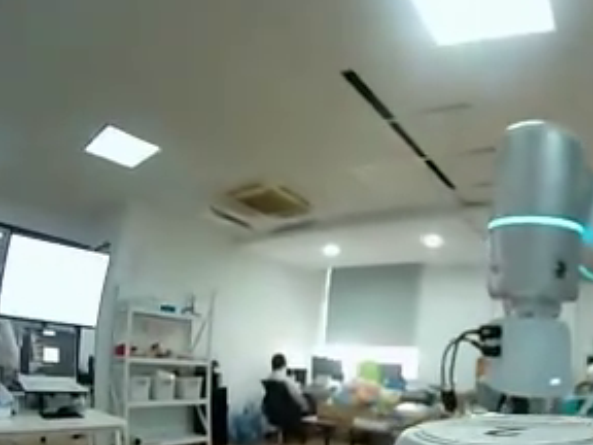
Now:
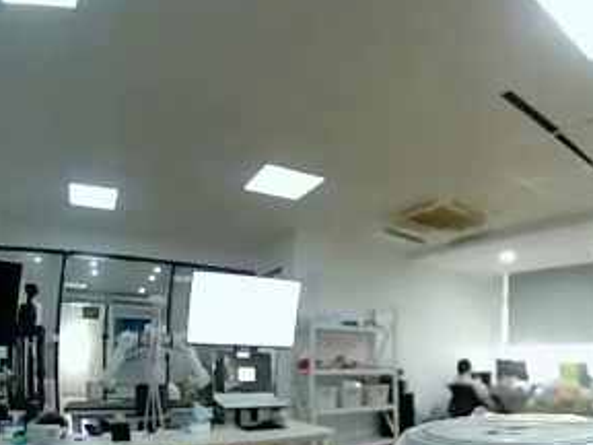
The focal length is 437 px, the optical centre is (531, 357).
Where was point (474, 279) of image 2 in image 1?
[296, 270]
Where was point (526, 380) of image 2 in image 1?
[340, 379]
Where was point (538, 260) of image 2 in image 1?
[362, 256]
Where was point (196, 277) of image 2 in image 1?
[14, 240]
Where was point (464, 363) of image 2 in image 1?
[279, 358]
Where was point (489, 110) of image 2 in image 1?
[328, 90]
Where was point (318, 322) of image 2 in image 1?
[136, 305]
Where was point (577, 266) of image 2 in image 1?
[400, 265]
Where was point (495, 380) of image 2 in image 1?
[309, 378]
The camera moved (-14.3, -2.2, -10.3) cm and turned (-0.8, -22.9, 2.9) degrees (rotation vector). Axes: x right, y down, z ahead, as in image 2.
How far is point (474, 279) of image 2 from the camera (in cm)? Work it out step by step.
In image 1: (296, 270)
Lens distortion: too large to triangulate
Estimated depth ~ 619.8 cm
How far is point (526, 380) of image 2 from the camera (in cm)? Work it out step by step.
In image 1: (340, 379)
Lens distortion: too large to triangulate
Estimated depth ~ 576.9 cm
